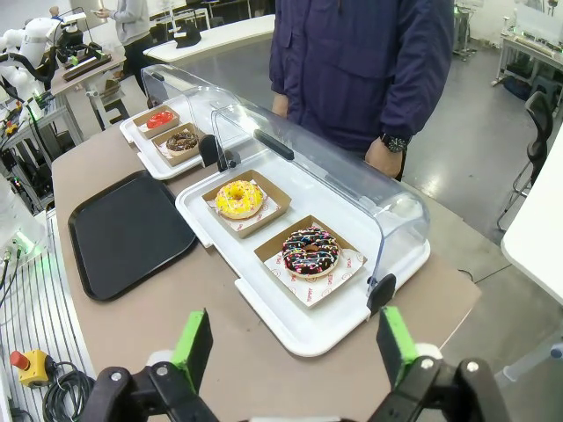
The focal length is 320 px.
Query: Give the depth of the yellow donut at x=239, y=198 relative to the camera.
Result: 63.6 centimeters.
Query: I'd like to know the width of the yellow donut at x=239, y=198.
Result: 9.3 centimeters.
